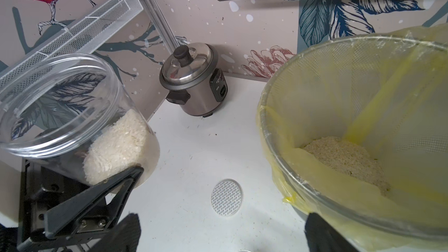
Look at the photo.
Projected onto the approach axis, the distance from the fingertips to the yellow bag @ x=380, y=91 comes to 0.233 m.
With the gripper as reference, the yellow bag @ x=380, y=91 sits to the right.
